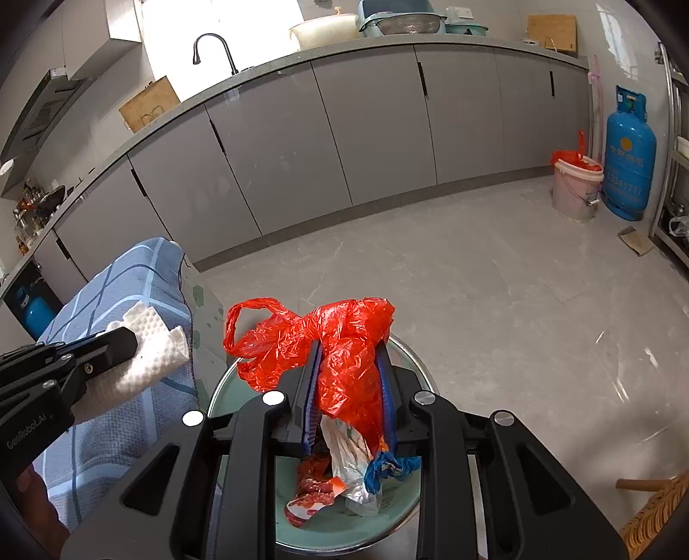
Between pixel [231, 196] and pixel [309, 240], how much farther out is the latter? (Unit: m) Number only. 0.162
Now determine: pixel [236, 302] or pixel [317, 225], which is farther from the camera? pixel [317, 225]
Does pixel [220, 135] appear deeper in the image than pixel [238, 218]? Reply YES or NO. NO
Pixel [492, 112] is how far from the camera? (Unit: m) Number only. 0.886
